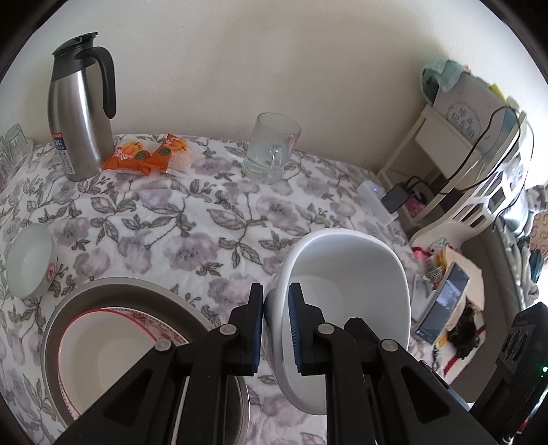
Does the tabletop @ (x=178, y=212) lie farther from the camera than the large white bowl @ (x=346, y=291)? yes
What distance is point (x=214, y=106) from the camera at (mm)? Maybe 388 mm.
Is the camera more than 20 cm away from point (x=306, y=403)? no
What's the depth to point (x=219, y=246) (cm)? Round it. Somewhere near 29 cm.
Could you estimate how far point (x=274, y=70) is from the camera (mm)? That's 338 mm.
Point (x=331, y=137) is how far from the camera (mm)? The camera is 500 mm from point (x=331, y=137).
